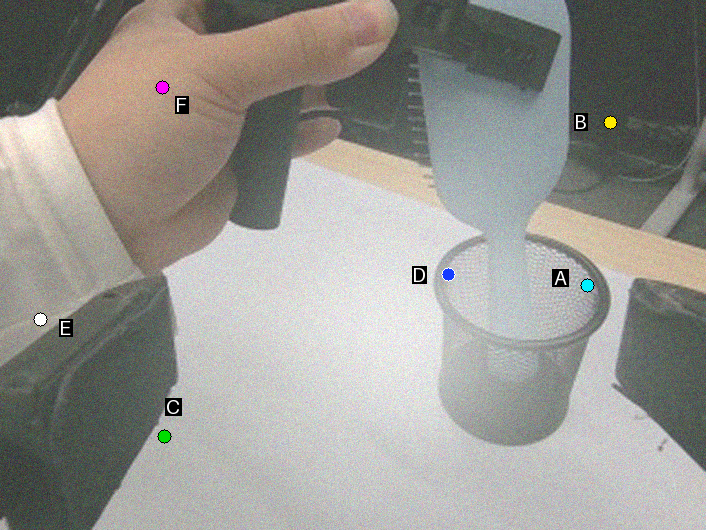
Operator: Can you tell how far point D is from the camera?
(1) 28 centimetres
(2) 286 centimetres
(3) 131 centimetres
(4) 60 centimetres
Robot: (1) 28 centimetres
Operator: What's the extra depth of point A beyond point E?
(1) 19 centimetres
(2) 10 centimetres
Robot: (2) 10 centimetres
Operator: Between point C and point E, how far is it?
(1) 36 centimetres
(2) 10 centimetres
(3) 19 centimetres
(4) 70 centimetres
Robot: (3) 19 centimetres
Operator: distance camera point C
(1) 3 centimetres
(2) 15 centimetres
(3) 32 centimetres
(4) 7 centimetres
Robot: (3) 32 centimetres
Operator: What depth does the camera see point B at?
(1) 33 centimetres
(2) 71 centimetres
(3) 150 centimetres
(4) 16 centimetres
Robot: (3) 150 centimetres
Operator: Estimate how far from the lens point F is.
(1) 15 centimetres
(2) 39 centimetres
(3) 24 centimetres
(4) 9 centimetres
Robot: (1) 15 centimetres
